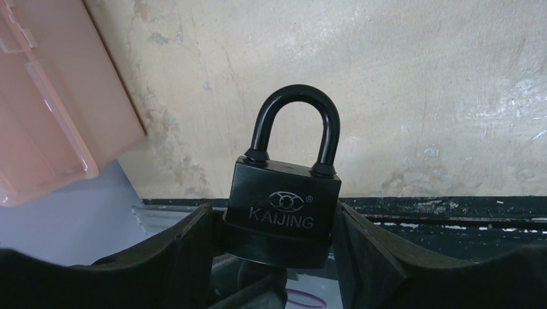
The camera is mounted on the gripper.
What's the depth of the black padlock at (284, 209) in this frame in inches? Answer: I'd estimate 5.3 in.
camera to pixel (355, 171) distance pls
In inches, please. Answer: The depth is 12.8 in.
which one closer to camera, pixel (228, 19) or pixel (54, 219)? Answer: Closer: pixel (228, 19)
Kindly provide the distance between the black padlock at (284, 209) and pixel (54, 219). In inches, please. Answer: roughly 23.5 in
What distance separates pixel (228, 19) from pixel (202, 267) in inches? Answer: Around 11.1 in.
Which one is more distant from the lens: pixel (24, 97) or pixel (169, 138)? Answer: My answer is pixel (169, 138).
